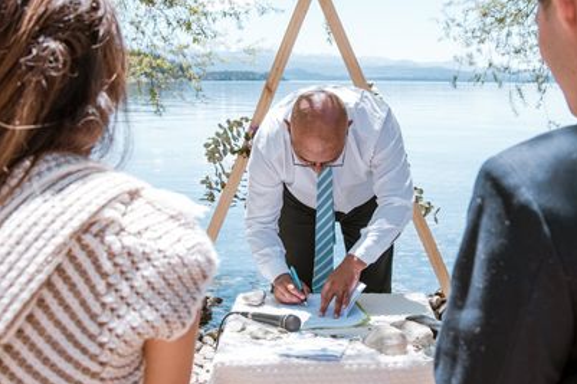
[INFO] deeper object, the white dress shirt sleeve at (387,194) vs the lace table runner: The white dress shirt sleeve
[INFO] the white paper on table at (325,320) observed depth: 3.90 metres
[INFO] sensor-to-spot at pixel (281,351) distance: 3.64 metres
